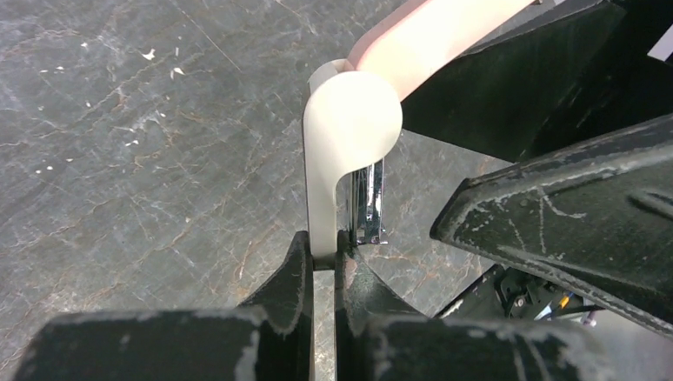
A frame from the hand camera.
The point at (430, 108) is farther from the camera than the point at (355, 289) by 3.6 centimeters.
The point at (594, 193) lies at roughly 6.8 centimeters from the camera.
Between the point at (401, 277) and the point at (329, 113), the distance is 32.8 centimeters.
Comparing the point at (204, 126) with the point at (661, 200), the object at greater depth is the point at (204, 126).
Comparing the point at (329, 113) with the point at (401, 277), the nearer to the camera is the point at (329, 113).
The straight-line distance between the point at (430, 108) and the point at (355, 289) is 6.7 centimeters.
